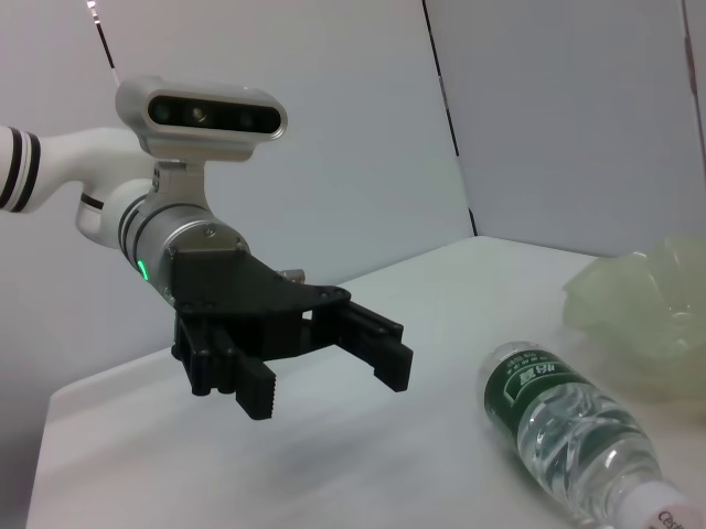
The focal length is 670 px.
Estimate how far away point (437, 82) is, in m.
0.919
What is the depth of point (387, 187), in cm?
92.0
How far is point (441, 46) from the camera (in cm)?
89.3
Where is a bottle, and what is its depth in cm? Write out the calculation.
Pixel: (563, 435)
Endpoints: (539, 484), (630, 414)
Span in pixels = sqrt((630 - 539)^2 + (484 - 414)^2) = 115 px
True span: about 5.9 cm
Depth = focal length * true span / span in pixels = 670 * 5.9 / 115 = 34.4 cm
